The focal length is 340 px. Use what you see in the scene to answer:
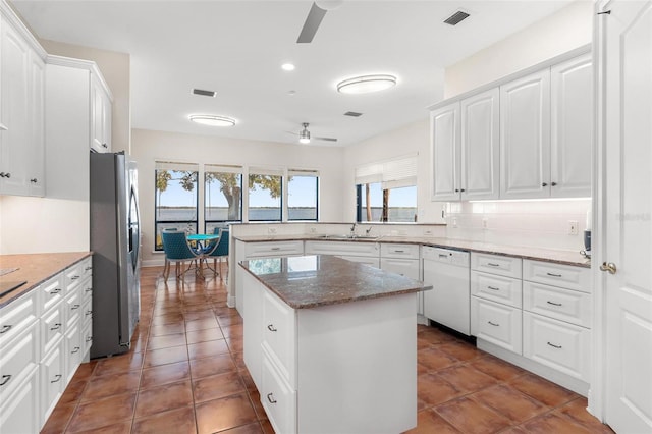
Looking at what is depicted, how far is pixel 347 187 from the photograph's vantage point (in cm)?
868

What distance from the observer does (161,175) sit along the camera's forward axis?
7129 mm

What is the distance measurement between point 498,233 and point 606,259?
4.93ft

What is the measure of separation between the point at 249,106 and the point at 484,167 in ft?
12.3

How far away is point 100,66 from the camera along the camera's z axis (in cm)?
344

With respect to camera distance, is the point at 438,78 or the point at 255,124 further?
the point at 255,124

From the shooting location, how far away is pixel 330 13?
2.84 metres

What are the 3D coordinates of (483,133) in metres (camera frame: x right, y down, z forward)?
(1.48, -0.78, 3.15)

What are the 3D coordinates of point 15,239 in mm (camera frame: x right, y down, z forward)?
(-2432, 180, 2627)

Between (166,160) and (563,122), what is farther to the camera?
(166,160)

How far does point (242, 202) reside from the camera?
7.82 meters

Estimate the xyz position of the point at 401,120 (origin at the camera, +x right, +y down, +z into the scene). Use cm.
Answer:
(142, -181, 629)

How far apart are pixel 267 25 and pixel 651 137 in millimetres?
2859

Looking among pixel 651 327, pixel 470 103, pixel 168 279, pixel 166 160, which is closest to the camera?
pixel 651 327

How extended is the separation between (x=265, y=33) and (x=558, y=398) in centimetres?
371

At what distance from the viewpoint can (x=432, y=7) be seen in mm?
2748

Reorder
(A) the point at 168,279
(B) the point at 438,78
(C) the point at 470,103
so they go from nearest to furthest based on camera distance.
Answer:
1. (C) the point at 470,103
2. (B) the point at 438,78
3. (A) the point at 168,279

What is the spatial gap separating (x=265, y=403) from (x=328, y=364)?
0.66m

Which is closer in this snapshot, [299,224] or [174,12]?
[174,12]

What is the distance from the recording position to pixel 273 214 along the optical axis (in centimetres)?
827

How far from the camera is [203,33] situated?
3.15 m

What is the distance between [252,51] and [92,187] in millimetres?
2032

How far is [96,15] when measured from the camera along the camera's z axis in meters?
2.83
